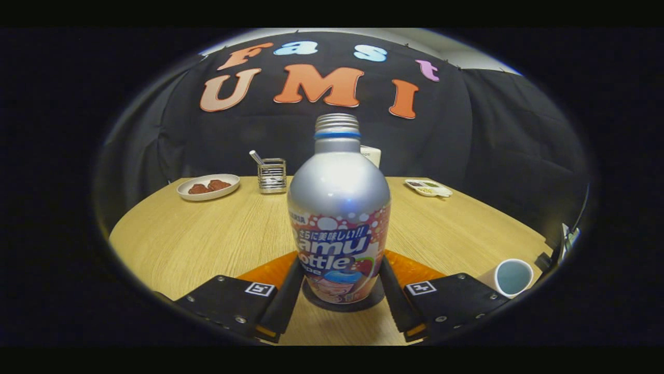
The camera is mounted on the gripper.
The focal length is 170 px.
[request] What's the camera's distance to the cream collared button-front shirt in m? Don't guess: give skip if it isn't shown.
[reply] skip
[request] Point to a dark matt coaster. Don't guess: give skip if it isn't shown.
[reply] (343, 304)
